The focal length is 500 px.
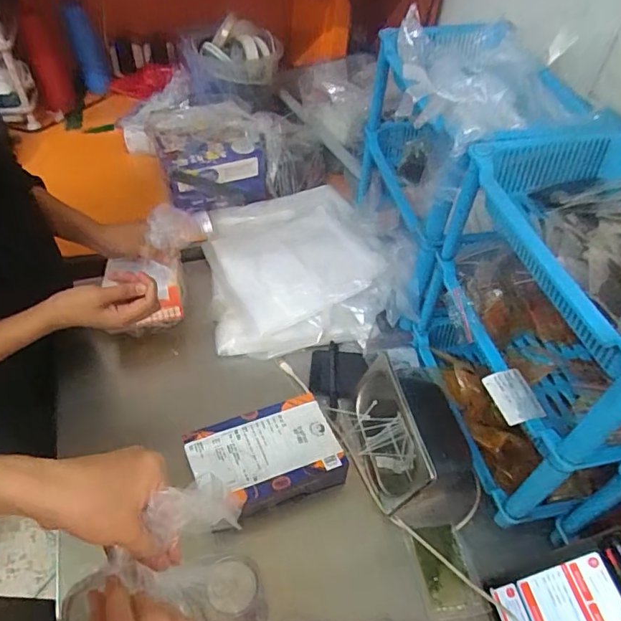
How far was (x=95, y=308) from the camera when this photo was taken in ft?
1.81

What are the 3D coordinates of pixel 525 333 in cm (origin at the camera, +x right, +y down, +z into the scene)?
(25.6, 3.0, 62.2)

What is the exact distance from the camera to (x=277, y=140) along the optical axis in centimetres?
97.7

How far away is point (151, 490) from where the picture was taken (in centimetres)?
36.1

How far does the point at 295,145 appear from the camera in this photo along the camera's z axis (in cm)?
99.9

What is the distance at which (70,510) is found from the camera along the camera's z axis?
32.4 cm

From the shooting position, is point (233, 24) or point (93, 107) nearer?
point (233, 24)

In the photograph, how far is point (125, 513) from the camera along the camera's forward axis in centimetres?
34.3

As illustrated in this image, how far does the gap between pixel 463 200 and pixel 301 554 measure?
1.488 ft

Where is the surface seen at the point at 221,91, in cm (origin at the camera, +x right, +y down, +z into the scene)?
(-19.1, -45.5, 109.2)

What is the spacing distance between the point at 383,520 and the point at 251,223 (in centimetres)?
52.7

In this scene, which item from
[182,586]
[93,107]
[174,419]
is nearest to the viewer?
[182,586]

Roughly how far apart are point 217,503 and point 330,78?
774 millimetres

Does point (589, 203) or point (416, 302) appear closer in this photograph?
point (589, 203)

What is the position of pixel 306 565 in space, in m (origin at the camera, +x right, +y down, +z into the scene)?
(-0.005, 0.305, 0.572)

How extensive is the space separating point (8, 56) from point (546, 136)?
1.08 metres

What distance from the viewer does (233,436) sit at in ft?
1.93

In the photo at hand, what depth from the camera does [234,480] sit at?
1.825ft

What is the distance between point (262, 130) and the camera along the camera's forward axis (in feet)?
3.17

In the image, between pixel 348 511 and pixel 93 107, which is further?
pixel 93 107

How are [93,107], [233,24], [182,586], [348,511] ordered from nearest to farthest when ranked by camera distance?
[182,586], [348,511], [233,24], [93,107]

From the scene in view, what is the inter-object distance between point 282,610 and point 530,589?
0.867 feet

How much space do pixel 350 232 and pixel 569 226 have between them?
1.205 feet
